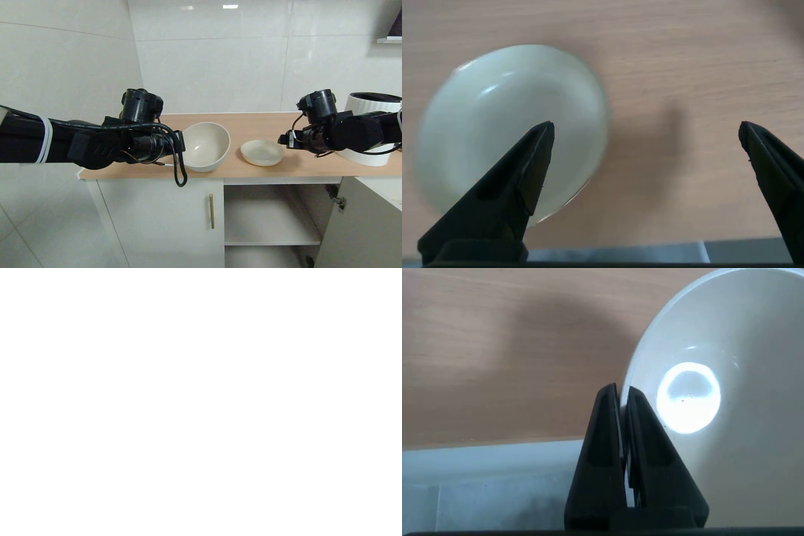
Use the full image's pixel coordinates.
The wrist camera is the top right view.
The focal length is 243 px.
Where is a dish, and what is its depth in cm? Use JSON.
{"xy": [505, 127], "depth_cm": 19.8}
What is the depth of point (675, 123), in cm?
18.9
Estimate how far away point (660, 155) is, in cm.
18.1
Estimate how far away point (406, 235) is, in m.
0.178
